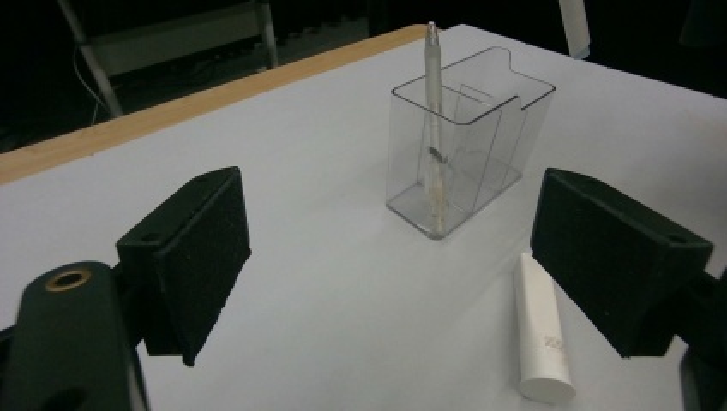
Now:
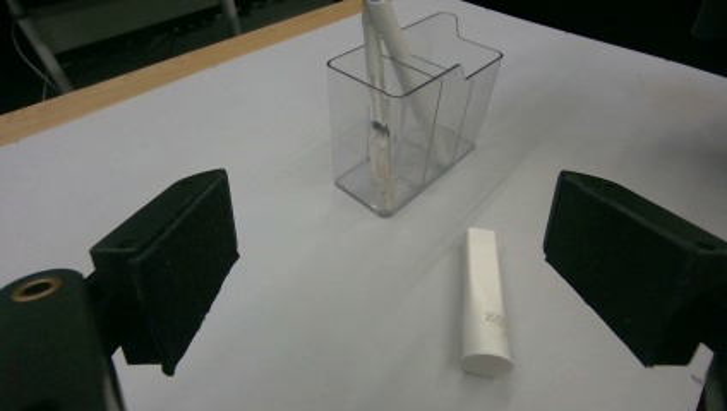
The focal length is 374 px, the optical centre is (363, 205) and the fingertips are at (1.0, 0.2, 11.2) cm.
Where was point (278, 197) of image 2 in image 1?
[329, 217]
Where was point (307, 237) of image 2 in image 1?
[359, 255]
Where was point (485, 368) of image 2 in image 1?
[546, 393]
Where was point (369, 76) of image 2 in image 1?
[429, 104]
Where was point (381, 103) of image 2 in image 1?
[439, 130]
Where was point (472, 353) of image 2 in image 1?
[533, 377]
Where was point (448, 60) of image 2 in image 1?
[501, 92]
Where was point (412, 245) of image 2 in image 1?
[464, 268]
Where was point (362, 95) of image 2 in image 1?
[424, 121]
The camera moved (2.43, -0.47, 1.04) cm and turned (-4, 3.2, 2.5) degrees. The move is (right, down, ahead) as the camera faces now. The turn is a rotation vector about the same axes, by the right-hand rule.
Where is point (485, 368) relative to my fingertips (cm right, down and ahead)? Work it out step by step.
In image 1: (546, 393)
Lens distortion: small
With the camera's turn undone = (546, 393) rotated by (4, -3.2, -2.5) degrees = (523, 350)
Parallax in x = 523 − 485 = 38 px
Pixels from centre = 523 − 363 = 160 px
Depth = (focal length × move right − pixels from centre × move ahead) ÷ parallax = (374 × 2.43 − 160 × 1.04) ÷ 38 = (908.82 − 166.4) ÷ 38 = 742.42 ÷ 38 = 19.5 cm
Right of the camera = (x − centre x) × depth ÷ focal length = (485 − 363) × 19.5 ÷ 374 = 6.4 cm
Down from the camera = (y − centre y) × depth ÷ focal length = (368 − 205) × 19.5 ÷ 374 = 8.5 cm
Offset = (right, down, depth) − fingertips = (6.4, 8.5, 19.5) − (1.0, 0.2, 11.2) = (5.4, 8.3, 8.3) cm
Between the fingers? no
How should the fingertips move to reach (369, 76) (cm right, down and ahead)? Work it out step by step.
In image 1: (429, 104)
Lens distortion: small
With the camera's turn undone = (429, 104) rotated by (4, -3.2, -2.5) degrees = (404, 74)
Parallax in x = 404 − 369 = 35 px
Pixels from centre = 404 − 363 = 41 px
Depth = (focal length × move right − pixels from centre × move ahead) ÷ parallax = (374 × 2.43 − 41 × 1.04) ÷ 35 = (908.82 − 42.64) ÷ 35 = 866.18 ÷ 35 = 24.7 cm
Right of the camera = (x − centre x) × depth ÷ focal length = (369 − 363) × 24.7 ÷ 374 = 0.4 cm
Down from the camera = (y − centre y) × depth ÷ focal length = (76 − 205) × 24.7 ÷ 374 = -8.5 cm
Offset = (right, down, depth) − fingertips = (0.4, -8.5, 24.7) − (1.0, 0.2, 11.2) = (-0.6, -8.7, 13.5) cm
Between the fingers? no
